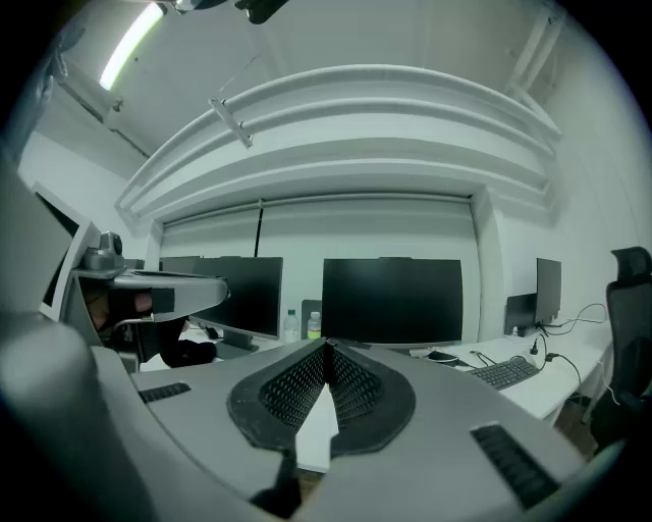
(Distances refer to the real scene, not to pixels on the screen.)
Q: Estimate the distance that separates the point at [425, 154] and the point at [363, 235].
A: roughly 0.755 m
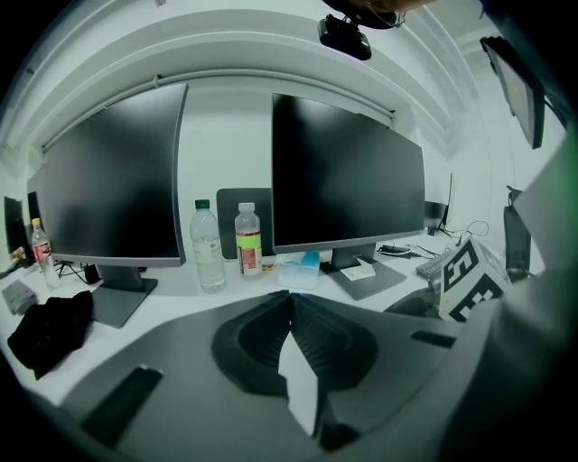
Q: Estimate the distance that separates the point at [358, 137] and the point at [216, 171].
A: roughly 0.616 m
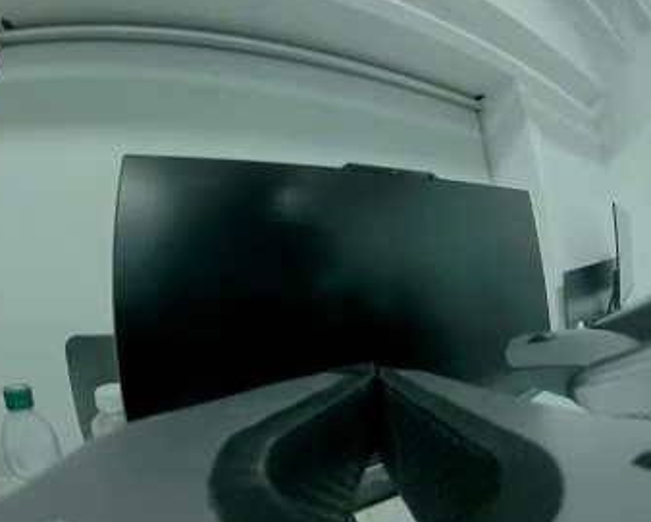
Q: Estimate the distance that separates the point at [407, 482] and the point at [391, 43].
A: roughly 1.026 m
